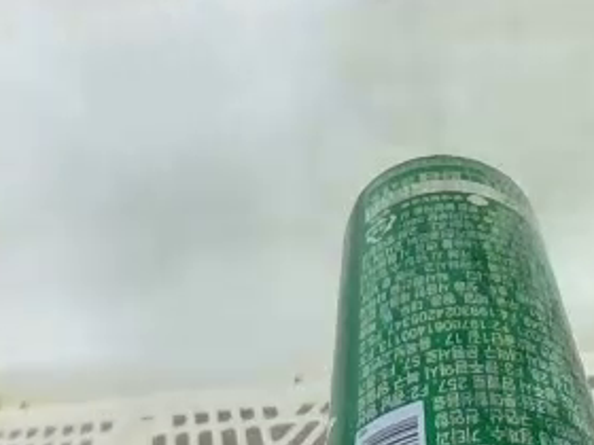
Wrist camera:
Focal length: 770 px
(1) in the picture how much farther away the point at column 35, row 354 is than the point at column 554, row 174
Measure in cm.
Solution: approximately 7.2 cm
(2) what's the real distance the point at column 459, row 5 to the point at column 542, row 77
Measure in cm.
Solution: approximately 4.7 cm
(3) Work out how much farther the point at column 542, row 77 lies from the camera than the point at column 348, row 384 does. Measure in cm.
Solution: approximately 17.4 cm
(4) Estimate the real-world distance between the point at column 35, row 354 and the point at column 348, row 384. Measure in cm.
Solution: approximately 30.0 cm
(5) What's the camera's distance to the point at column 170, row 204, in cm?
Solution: approximately 35.9 cm
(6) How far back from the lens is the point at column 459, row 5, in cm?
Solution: approximately 31.2 cm
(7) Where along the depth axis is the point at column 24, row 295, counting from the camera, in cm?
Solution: approximately 38.6 cm
